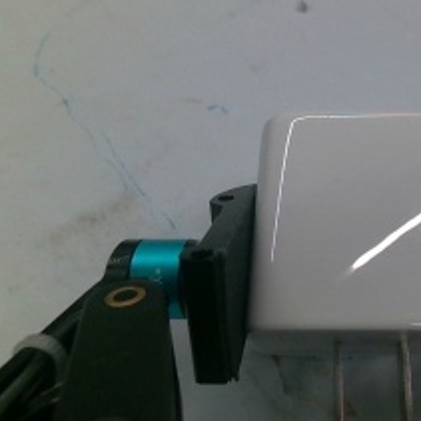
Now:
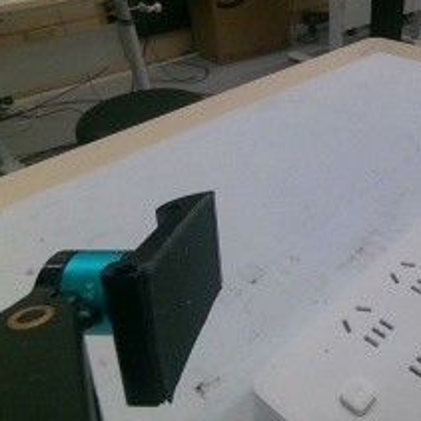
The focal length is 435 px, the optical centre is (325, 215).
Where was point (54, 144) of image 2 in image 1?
out of view
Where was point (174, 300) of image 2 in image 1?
on the gripper
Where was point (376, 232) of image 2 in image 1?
out of view
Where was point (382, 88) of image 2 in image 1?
out of view
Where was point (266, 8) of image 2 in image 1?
out of view
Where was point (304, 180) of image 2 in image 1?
out of view
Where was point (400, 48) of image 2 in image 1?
out of view
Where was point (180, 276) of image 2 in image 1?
on the gripper
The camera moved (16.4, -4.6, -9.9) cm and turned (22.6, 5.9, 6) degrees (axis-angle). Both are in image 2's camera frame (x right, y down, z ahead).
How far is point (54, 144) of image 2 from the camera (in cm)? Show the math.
Same point in image 1: out of view, so can't triangulate
Estimated depth ≈ 176.4 cm
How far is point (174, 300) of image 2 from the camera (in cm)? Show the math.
Same point in image 1: it moves with the camera, so can't triangulate
Estimated depth ≈ 8.0 cm
